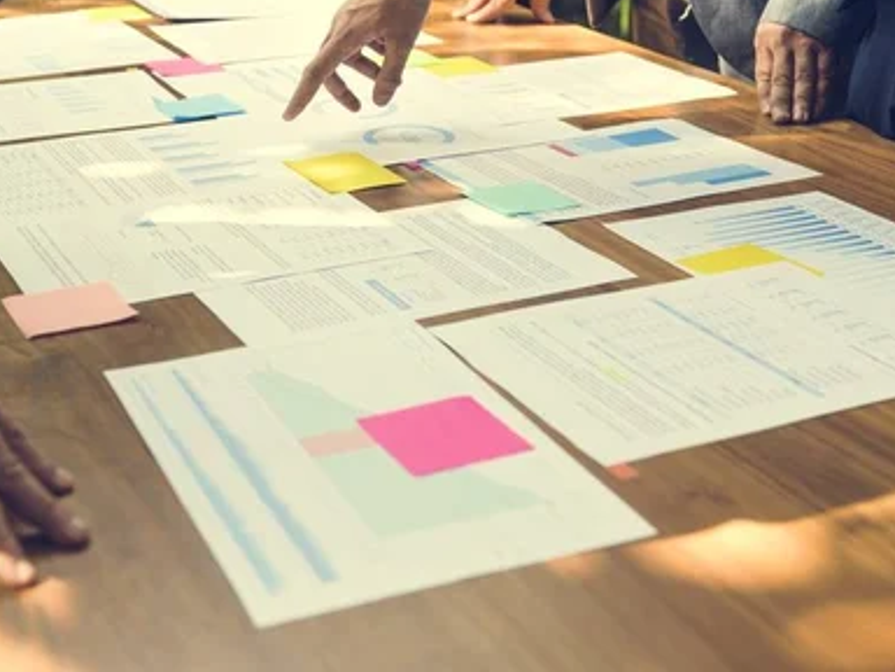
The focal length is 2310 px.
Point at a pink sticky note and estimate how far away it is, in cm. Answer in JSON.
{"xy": [444, 435], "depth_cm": 123.3}
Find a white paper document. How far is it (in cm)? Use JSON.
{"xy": [705, 360], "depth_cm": 130.3}
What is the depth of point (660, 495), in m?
1.195
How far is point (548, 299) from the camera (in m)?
1.374
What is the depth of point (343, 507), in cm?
118.1
